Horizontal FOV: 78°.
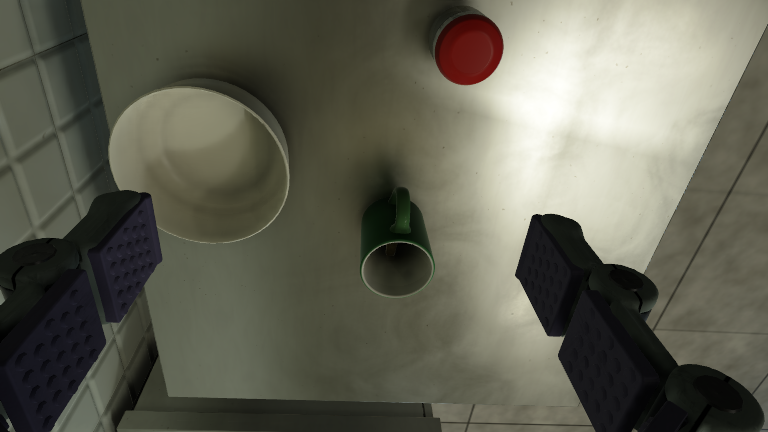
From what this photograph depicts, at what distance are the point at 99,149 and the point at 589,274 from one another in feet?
2.747

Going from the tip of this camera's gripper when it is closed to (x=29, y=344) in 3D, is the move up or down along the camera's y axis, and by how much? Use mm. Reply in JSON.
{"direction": "down", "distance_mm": 17}

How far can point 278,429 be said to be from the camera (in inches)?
34.42

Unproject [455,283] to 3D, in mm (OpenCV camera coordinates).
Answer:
(97, 91, 641)

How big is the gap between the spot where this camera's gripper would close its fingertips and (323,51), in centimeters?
37.6

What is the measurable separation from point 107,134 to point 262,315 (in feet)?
1.389

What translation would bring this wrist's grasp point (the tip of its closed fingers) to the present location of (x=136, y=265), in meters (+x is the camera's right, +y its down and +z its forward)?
(-0.053, 0.007, -0.017)

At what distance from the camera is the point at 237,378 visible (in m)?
0.724

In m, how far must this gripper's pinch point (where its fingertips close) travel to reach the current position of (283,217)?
0.448

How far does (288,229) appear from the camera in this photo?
58.3cm

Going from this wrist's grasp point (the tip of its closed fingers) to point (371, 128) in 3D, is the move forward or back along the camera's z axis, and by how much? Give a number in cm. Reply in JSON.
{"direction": "forward", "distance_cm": 37.8}

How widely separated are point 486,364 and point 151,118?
0.570 m

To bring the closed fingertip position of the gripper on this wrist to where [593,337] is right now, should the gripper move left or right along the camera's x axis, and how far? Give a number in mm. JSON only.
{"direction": "right", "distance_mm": 56}

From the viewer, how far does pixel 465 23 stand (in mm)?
408

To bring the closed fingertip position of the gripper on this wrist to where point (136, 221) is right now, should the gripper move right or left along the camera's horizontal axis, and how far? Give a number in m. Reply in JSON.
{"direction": "left", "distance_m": 0.052}

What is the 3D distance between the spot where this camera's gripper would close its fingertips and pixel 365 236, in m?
0.380

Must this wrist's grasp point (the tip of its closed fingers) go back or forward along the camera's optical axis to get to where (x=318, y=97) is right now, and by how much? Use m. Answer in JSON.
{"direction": "forward", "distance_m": 0.357}

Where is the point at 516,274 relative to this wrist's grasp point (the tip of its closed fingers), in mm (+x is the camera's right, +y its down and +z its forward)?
(52, 13, 7)

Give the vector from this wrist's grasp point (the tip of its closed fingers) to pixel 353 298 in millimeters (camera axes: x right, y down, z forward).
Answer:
(-31, 107, 508)

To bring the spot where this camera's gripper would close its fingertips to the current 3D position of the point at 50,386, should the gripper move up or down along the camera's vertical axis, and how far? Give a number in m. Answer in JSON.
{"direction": "down", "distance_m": 0.027}
